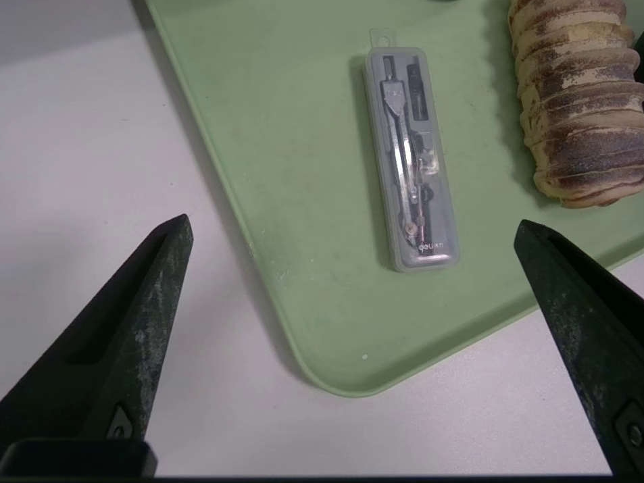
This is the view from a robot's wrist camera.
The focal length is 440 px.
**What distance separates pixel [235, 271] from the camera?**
About 22.1 cm.

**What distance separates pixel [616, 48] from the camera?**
About 23.8 cm.

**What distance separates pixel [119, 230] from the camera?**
About 21.3 cm.

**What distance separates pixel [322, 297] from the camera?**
About 22.6 cm.

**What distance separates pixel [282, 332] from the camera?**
About 22.1 cm.

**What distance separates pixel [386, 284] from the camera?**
About 23.4 cm.

